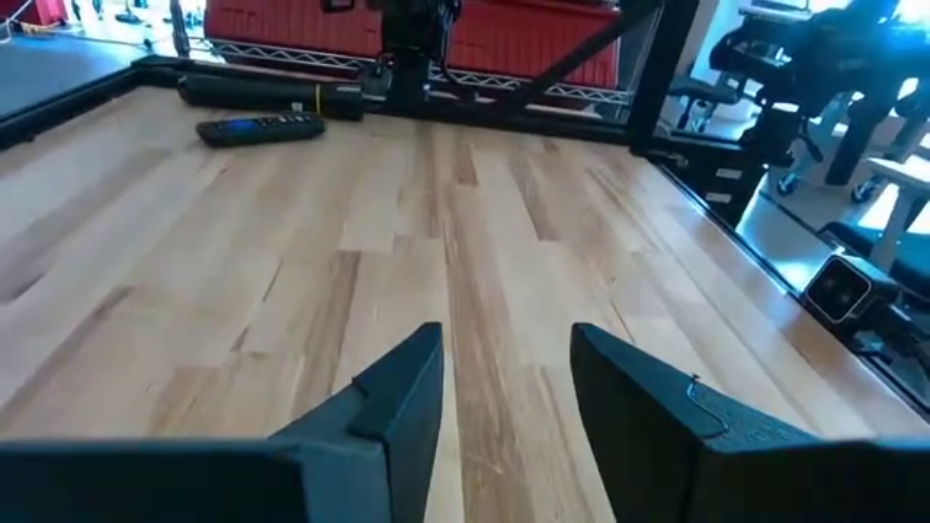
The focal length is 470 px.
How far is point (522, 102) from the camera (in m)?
0.710
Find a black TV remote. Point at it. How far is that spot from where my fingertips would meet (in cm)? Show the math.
Where the fingertips would meet: at (512, 347), depth: about 11.0 cm
Black TV remote: at (295, 125), depth: about 52.0 cm
Forward = object depth - fingertip depth = 52.0 - 11.0 = 41.0 cm
Right of the fingertips: about -20.2 cm
Down from the fingertips: about -17.4 cm
Total distance = sqrt(forward^2 + right^2 + down^2) = sqrt(41.0^2 + (-20.2)^2 + (-17.4)^2) = 48.9 cm
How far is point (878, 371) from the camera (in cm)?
33.4
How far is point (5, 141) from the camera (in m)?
0.400
